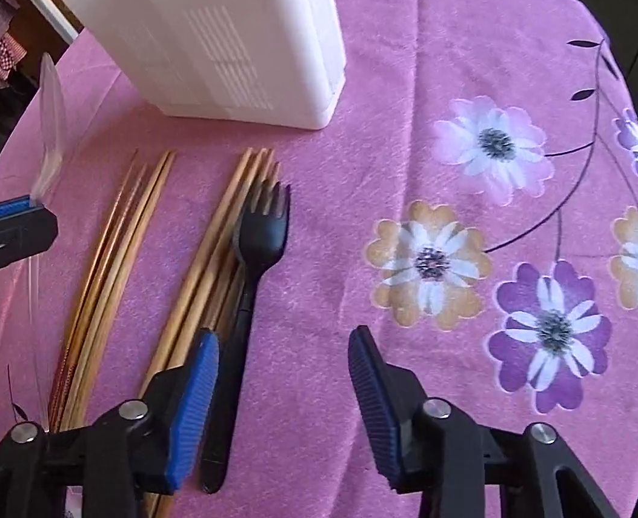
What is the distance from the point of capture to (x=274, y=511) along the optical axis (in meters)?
0.148

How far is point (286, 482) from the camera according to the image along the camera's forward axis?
0.501ft

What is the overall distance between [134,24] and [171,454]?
7.69 inches

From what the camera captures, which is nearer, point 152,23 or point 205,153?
point 152,23

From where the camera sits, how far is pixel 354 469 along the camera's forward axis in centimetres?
15.0

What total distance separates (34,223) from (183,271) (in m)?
0.097

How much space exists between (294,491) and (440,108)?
0.223m

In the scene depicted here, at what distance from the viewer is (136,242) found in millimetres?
210

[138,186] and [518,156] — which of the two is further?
[138,186]

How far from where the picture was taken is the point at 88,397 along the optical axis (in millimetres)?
182

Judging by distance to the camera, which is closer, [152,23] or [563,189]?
[152,23]

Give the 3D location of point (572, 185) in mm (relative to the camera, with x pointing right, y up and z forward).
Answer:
(147, 40, 175)

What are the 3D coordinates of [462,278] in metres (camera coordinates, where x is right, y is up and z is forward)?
(0.070, -0.010, 0.172)

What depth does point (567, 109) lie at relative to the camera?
0.192 metres

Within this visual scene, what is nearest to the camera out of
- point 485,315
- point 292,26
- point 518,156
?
point 292,26

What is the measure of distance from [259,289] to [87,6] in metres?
0.183

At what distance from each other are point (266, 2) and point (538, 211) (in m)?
0.167

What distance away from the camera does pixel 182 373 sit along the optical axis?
93 mm

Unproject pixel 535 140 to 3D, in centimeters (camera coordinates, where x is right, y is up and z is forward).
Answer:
(13.2, 6.8, 18.8)

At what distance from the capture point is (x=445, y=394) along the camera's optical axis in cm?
15.6

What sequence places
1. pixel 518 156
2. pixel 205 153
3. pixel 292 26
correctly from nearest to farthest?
pixel 292 26, pixel 518 156, pixel 205 153

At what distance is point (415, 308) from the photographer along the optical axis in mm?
171

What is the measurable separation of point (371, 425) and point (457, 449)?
0.093 ft
